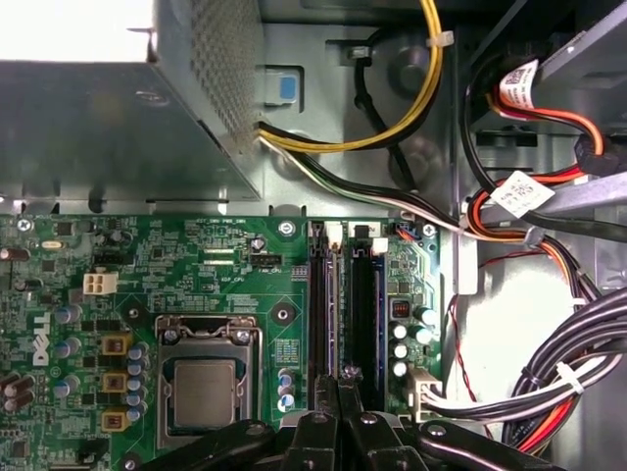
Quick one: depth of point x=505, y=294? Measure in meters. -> The camera is 0.216 meters from point x=505, y=294.
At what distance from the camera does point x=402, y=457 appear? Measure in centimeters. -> Roughly 7.8 centimeters.
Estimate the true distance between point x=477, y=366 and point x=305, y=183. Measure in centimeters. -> I'd say 13.7 centimeters.
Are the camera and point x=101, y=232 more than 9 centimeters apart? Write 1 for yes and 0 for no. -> 1
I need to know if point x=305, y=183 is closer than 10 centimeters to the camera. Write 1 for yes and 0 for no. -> 0
